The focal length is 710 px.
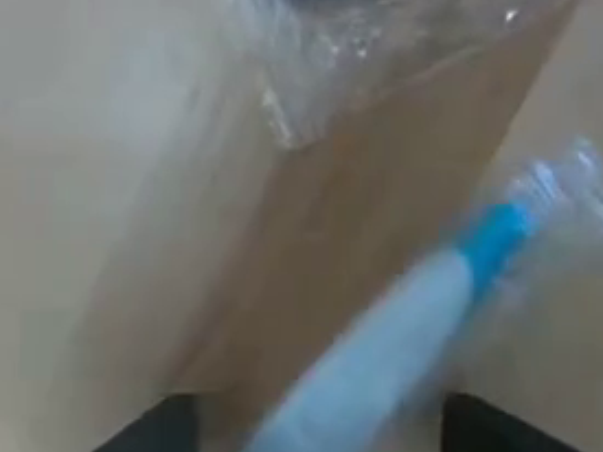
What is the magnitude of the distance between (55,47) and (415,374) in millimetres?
71

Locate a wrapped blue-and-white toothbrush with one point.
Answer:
(362, 382)

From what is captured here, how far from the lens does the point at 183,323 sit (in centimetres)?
10.7

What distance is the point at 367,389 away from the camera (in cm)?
10.2

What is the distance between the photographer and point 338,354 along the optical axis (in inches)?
4.05

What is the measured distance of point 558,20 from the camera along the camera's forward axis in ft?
0.337

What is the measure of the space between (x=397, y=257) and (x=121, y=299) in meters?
0.042

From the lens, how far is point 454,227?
0.105m

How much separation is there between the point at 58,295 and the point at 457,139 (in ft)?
0.209

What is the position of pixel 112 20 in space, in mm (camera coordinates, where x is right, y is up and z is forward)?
(-27, 29, 103)

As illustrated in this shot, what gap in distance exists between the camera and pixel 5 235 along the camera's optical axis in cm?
10.6

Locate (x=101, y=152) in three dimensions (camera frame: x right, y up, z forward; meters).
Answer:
(-0.030, 0.011, 0.105)

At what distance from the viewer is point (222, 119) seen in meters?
0.104

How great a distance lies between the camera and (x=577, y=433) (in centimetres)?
10.8
